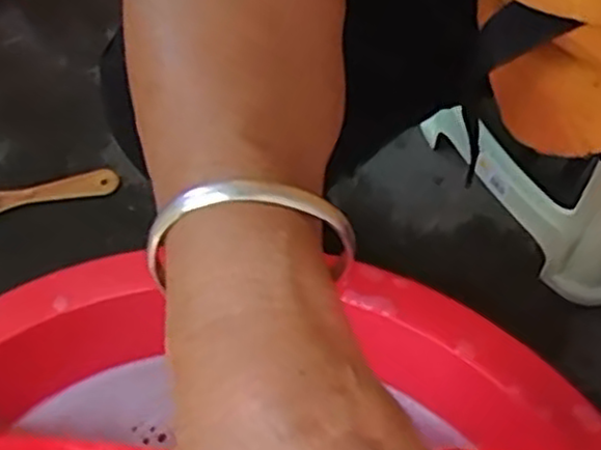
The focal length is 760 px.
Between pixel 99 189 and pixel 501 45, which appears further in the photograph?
pixel 99 189

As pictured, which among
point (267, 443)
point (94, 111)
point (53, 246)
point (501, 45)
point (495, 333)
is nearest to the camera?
point (267, 443)

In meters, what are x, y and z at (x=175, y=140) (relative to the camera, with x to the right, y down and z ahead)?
(-0.038, -0.026, 0.231)

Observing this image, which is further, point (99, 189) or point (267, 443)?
point (99, 189)

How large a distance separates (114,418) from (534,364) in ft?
1.131

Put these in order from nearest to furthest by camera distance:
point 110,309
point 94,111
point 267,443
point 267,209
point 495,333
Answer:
point 267,443
point 267,209
point 495,333
point 110,309
point 94,111

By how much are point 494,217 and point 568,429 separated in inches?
12.31

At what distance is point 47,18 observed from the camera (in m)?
0.931

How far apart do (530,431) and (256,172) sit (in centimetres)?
38.3

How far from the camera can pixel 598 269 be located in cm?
70.8

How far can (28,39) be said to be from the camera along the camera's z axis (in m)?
0.920

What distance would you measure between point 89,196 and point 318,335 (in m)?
0.697

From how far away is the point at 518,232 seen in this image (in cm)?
78.1

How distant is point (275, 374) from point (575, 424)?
1.355 ft

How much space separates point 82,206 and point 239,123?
641 millimetres

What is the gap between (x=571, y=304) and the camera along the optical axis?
2.418 ft

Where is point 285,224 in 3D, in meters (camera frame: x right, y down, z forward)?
(-0.004, 0.000, 0.201)

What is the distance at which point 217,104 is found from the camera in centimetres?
23.3

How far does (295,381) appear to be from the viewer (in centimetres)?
16.9

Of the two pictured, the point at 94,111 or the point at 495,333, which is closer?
the point at 495,333

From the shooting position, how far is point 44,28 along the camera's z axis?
3.045 feet

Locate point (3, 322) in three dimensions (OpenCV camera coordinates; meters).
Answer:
(-0.227, 0.075, 0.578)

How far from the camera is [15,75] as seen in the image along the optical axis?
0.906m
